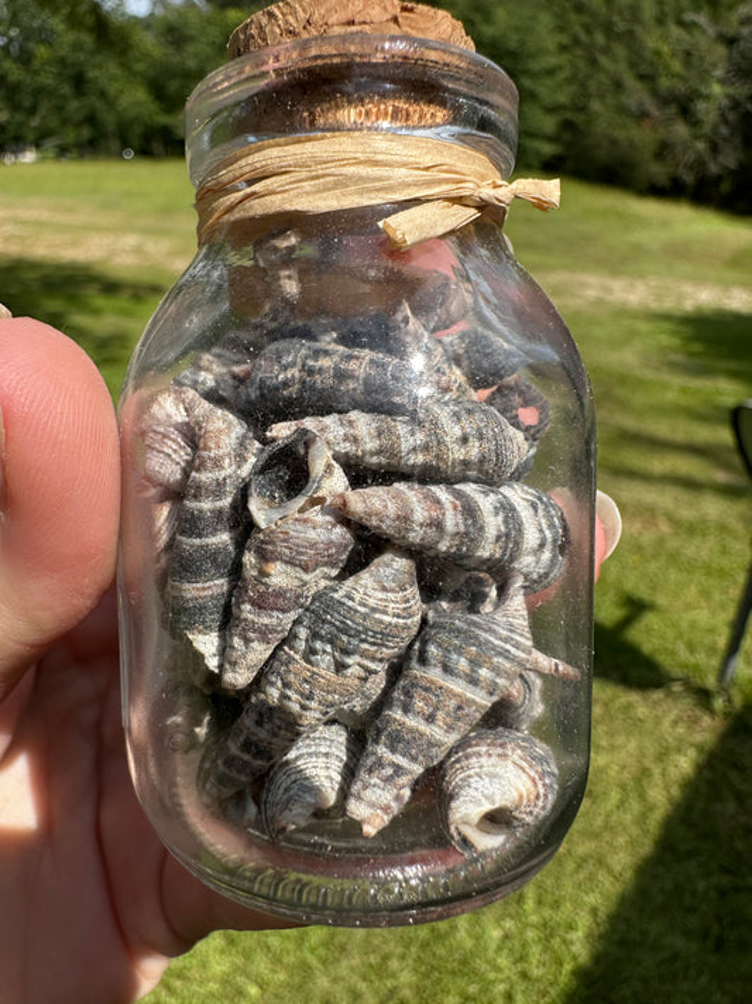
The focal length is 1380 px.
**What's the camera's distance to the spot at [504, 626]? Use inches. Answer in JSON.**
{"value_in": 4.4}

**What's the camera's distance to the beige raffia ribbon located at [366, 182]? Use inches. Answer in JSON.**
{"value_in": 4.5}

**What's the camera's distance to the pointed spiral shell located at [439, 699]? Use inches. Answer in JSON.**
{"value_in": 4.2}

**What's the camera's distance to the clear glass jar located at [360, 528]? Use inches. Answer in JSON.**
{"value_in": 4.3}

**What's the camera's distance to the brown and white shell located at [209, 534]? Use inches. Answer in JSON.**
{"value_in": 4.4}

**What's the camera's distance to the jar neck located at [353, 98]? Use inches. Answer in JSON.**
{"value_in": 4.5}

